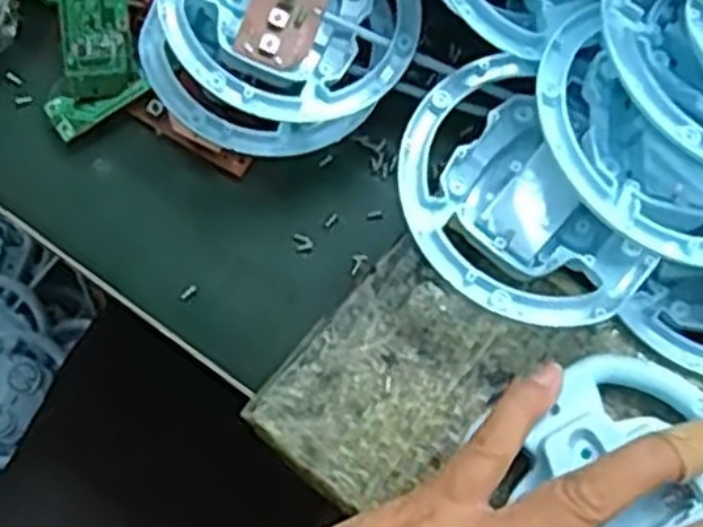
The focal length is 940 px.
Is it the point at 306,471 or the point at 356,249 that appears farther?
the point at 356,249

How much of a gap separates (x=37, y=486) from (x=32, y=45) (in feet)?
0.88

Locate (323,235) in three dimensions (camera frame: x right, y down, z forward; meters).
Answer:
(-0.012, -0.012, 0.393)

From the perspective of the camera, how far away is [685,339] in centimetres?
36.0

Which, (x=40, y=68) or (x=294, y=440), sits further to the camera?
(x=40, y=68)

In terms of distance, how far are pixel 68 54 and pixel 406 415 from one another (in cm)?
20.8

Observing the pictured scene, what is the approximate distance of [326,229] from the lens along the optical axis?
1.295 feet

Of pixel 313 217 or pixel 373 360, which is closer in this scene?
pixel 373 360

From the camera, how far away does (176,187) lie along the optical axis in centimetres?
40.1

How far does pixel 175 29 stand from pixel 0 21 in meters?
0.10

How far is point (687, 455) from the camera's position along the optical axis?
30.5 centimetres

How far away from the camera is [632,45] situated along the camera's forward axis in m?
0.32

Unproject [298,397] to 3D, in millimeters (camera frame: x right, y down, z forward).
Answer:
(-20, 49, 354)

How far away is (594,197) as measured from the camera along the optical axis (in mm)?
314

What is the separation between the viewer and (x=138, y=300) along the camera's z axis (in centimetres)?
38.7

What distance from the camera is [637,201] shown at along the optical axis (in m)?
0.32

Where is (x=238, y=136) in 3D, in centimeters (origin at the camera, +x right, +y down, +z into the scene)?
(-4.6, -5.2, 37.6)

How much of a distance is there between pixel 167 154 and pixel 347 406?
0.14 metres

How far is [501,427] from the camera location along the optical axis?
324mm

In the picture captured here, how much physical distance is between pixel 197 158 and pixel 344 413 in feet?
0.43

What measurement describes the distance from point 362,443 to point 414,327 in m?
0.05
